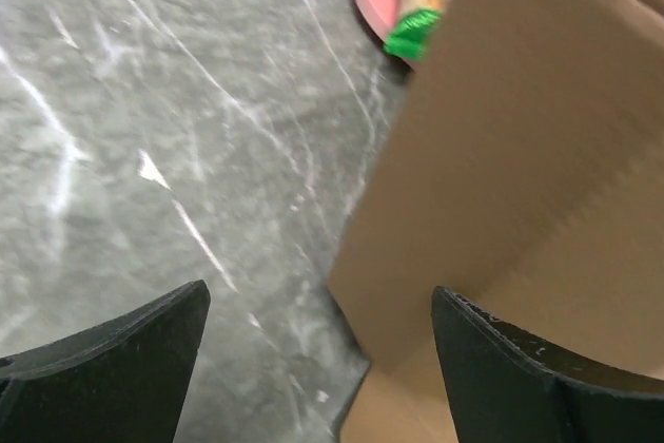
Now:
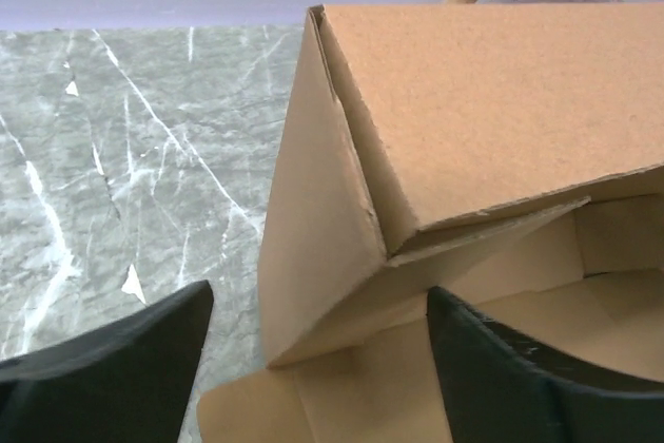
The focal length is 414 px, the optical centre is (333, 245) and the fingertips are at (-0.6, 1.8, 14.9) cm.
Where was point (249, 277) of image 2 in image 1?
[258, 166]
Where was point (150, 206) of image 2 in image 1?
[142, 89]
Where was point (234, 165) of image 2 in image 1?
[214, 52]
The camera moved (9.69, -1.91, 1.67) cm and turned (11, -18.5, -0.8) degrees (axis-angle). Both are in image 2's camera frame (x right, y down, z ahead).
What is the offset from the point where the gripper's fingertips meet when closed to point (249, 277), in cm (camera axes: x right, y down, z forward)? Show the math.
Same point in image 1: (258, 166)
Lens distortion: small
With the camera's turn undone = (258, 166) rotated by (-11, 18.5, 0.8) degrees = (394, 247)
Parallax in x = 394 − 249 = 145 px
Pixels from centre = 394 − 333 = 61 px
Depth = (focal length × move right − pixels from centre × move ahead) / parallax = (414 × 9.69 − 61 × 1.67) / 145 = (4011.66 − 101.87) / 145 = 3909.79 / 145 = 27.0 cm
Right of the camera = (x − centre x) × depth / focal length = (249 − 333) × 27.0 / 414 = -5.5 cm
Down from the camera = (y − centre y) × depth / focal length = (277 − 245) × 27.0 / 414 = 2.1 cm
Offset = (right, down, depth) − fingertips = (-5.5, 2.1, 27.0) − (-0.6, 1.8, 14.9) = (-4.9, 0.3, 12.1) cm
Between the fingers? no
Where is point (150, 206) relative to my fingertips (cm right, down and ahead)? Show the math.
Same point in image 1: (142, 89)
Lens distortion: small
With the camera's turn undone = (142, 89) rotated by (-11, 18.5, 0.8) degrees = (294, 183)
Parallax in x = 294 − 150 = 144 px
Pixels from centre = 294 − 333 = -39 px
Depth = (focal length × move right − pixels from centre × move ahead) / parallax = (414 × 9.69 − (-39) × 1.67) / 144 = (4011.66 − (-65.13)) / 144 = 4076.79 / 144 = 28.3 cm
Right of the camera = (x − centre x) × depth / focal length = (150 − 333) × 28.3 / 414 = -12.5 cm
Down from the camera = (y − centre y) × depth / focal length = (206 − 245) × 28.3 / 414 = -2.7 cm
Offset = (right, down, depth) − fingertips = (-12.5, -2.7, 28.3) − (-0.6, 1.8, 14.9) = (-11.9, -4.5, 13.4) cm
Between the fingers? no
